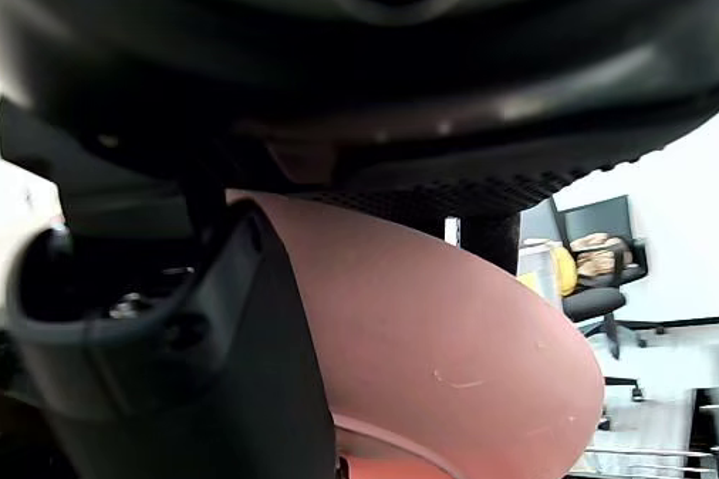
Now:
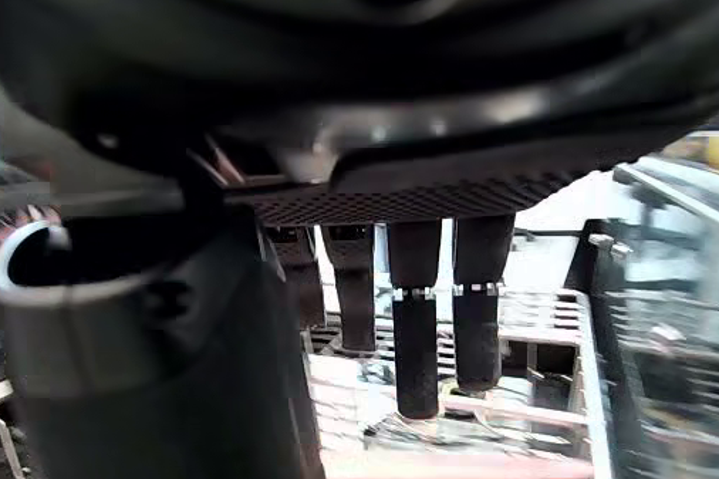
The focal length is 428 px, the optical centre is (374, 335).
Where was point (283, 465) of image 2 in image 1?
on the gripper
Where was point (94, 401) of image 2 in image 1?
on the gripper
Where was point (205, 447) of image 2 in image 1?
on the gripper
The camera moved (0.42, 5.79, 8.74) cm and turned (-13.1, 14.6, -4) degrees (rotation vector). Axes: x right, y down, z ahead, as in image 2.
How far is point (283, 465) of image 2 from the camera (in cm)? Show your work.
In image 1: it moves with the camera, so can't triangulate
Depth by eye ≈ 6.2 cm
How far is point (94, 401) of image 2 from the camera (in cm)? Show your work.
In image 1: it moves with the camera, so can't triangulate
Depth by eye ≈ 4.5 cm
